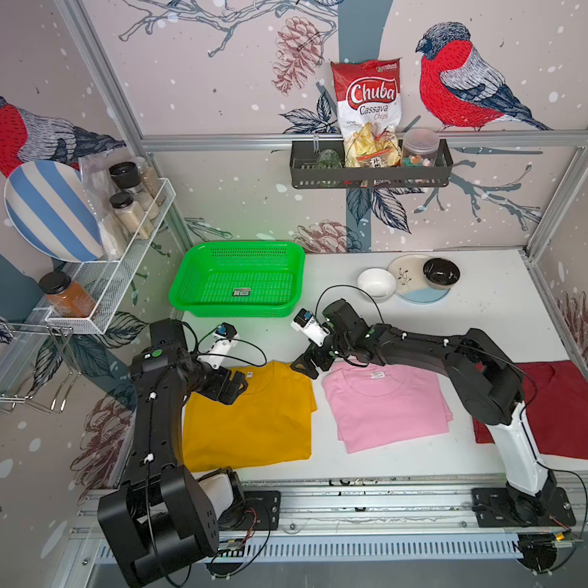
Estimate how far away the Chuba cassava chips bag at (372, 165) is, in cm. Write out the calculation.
Real span ≈ 14.6 cm
Endpoints: (344, 167), (400, 163)
Span in the image = sqrt((400 - 344)^2 + (167 - 163)^2) = 56 px
Focal length ≈ 360 px
Depth = focal length * real span / span in the image = 360 * 14.6 / 56 = 93.9 cm
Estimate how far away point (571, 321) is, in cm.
108.5
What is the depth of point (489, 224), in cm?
123.4
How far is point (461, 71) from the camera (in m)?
0.854
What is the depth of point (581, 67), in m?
0.842
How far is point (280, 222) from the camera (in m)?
1.201
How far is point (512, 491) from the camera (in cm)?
66.8
